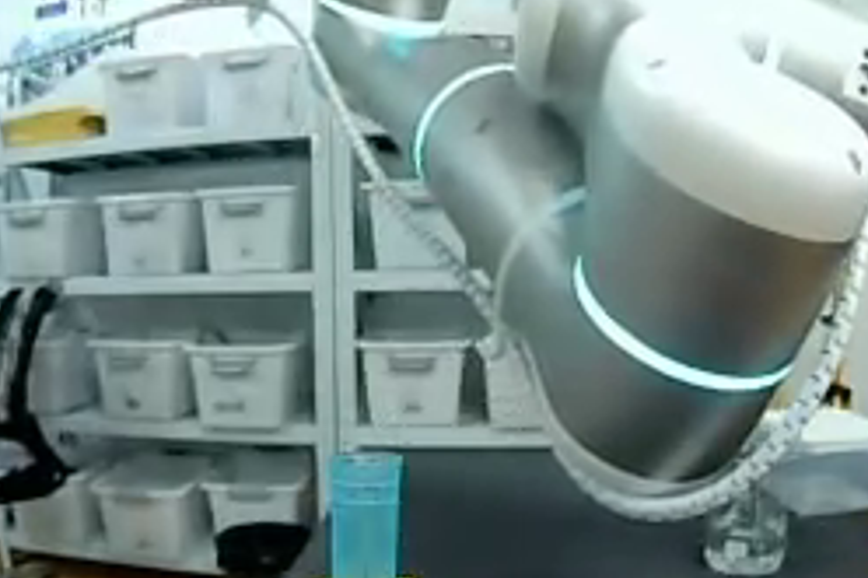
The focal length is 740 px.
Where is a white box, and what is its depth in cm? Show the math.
Position in the image: (257, 222)
Opposite edges: (203, 233), (304, 226)
Span in the image = sqrt((304 - 203)^2 + (233 - 226)^2) = 101 px
True span ≈ 29.0 cm
Depth = focal length * true span / span in the image = 740 * 29.0 / 101 = 212.5 cm
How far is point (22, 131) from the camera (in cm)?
217.7
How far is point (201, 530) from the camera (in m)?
2.109
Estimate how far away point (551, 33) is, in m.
0.301
